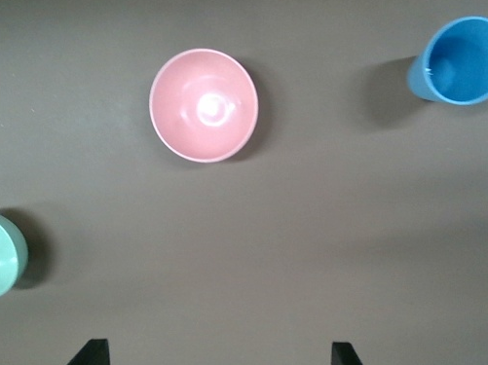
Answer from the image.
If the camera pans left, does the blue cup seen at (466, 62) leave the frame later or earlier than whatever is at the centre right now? earlier
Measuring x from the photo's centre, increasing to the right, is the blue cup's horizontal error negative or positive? positive
